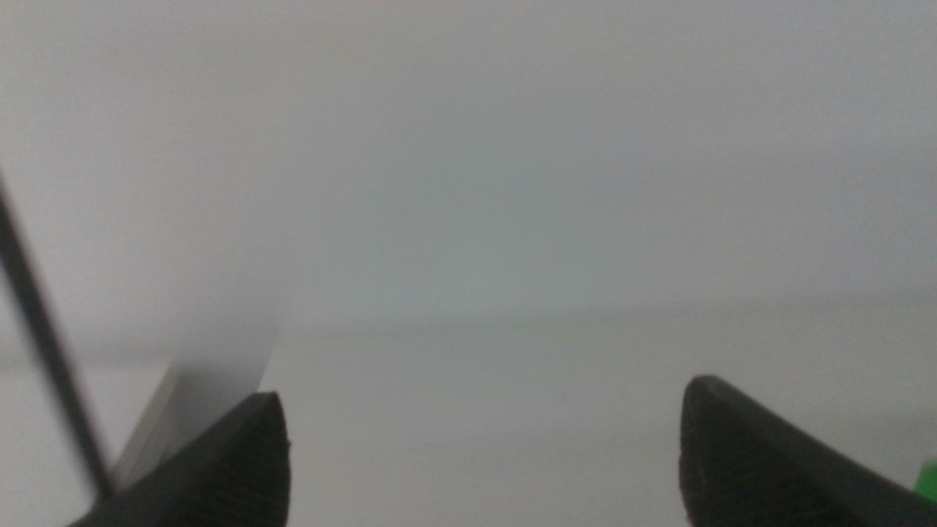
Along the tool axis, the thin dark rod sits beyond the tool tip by twenty-three centimetres.
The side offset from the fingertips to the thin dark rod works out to twenty-four centimetres left.
